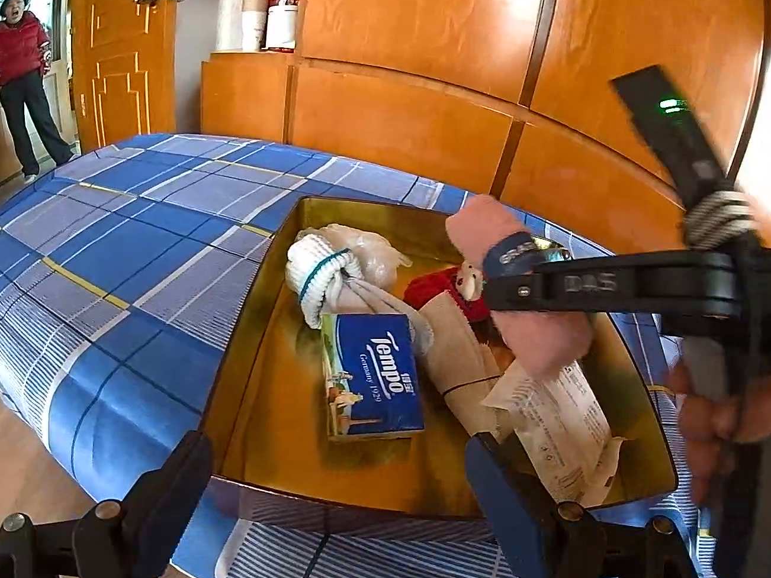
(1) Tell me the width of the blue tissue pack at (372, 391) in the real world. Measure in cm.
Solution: 5.2 centimeters.
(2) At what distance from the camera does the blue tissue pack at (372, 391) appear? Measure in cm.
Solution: 19.4 centimeters.
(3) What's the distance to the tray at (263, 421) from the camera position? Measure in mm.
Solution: 210 millimeters.
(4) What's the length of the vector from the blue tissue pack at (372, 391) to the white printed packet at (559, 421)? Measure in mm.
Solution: 117 millimeters.
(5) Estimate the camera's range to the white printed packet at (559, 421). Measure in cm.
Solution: 18.5 centimeters.
